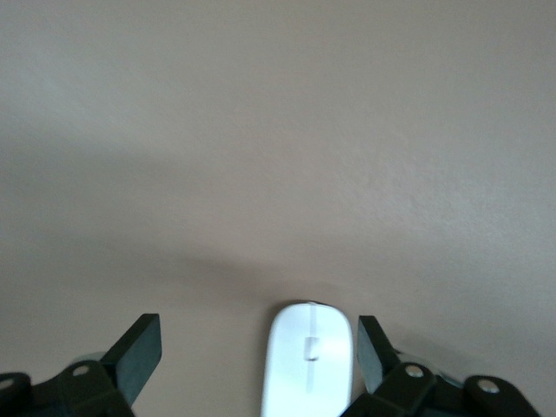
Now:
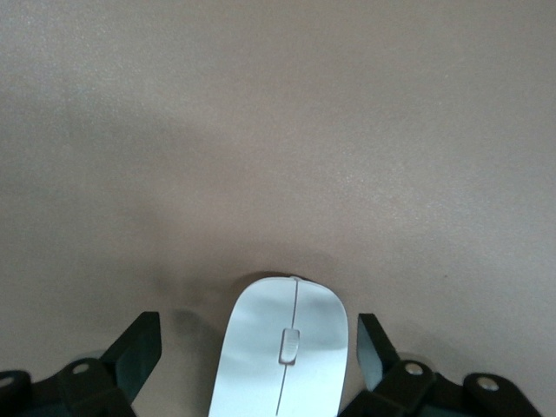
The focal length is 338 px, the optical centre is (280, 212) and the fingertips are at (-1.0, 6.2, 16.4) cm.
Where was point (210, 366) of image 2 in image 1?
[254, 371]
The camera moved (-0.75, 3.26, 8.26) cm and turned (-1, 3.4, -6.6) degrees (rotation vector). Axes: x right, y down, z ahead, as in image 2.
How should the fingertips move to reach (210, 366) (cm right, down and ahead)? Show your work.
In image 1: (254, 371)
Lens distortion: small
With the camera's turn undone = (254, 371) rotated by (1, -3.4, 6.6) degrees = (216, 360)
Parallax in x = 216 - 210 = 6 px, too small to triangulate
Estimated depth ~ 15.8 cm
Right of the camera = (x - centre x) * depth / focal length = (210 - 280) * 15.8 / 338 = -3.3 cm
Down from the camera = (y - centre y) * depth / focal length = (366 - 212) * 15.8 / 338 = 7.2 cm
From the fingertips = (right, down, depth) - fingertips = (-3.3, 7.2, 15.8) - (-1.0, 6.2, 16.4) = (-2.3, 1.0, -0.6) cm
Between the fingers? maybe
